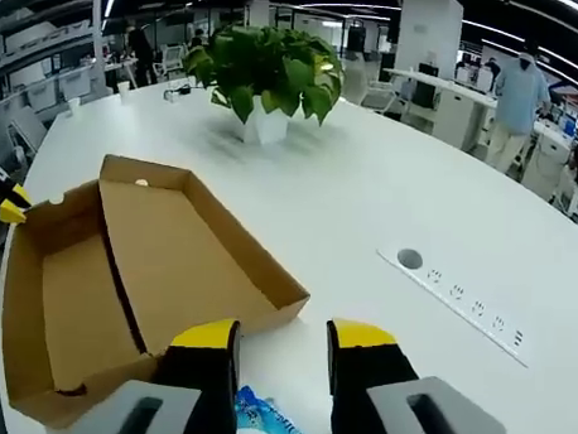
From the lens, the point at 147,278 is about 21.4 centimeters away.
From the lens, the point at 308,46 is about 47.7 centimeters away.
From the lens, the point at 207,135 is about 66.8 centimeters away.
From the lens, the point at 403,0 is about 358.1 centimeters away.
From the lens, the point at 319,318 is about 28.2 centimeters away.
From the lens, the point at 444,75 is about 393.4 centimeters away.
